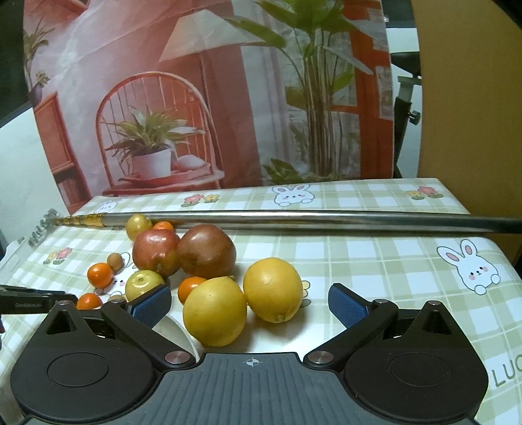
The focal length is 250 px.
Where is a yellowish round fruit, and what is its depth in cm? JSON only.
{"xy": [272, 286], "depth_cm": 19.9}
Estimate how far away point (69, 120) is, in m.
0.622
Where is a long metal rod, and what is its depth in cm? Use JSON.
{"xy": [334, 220], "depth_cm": 30.9}
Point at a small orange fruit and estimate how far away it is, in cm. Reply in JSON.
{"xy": [100, 275], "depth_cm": 28.6}
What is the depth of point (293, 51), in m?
0.483
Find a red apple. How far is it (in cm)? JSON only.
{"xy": [155, 245], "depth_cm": 27.5}
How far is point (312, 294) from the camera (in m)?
0.242
